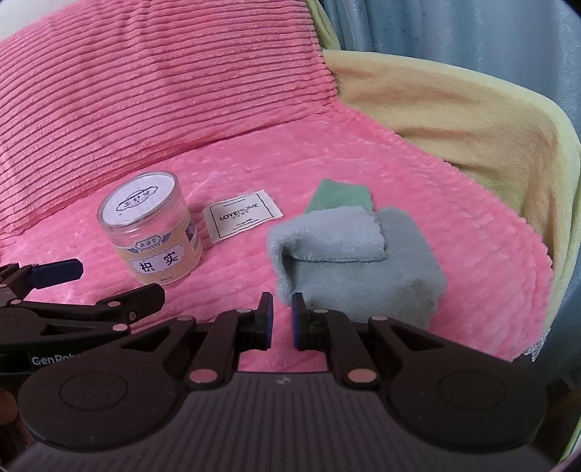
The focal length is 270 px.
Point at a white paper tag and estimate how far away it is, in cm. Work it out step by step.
Location: (231, 217)
Edges: (206, 226), (272, 200)
Size in the image = sqrt((272 - 206)**2 + (226 - 200)**2) = 71 px
True size ~ 8.6 cm
Depth = focal length * true size / size in the image = 270 * 8.6 / 71 = 32.7 cm
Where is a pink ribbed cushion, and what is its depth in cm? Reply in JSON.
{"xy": [109, 89], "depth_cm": 37.4}
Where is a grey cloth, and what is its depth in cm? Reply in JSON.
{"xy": [356, 263], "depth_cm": 20.9}
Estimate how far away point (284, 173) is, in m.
0.378
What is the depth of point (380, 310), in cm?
18.1
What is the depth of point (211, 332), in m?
0.077
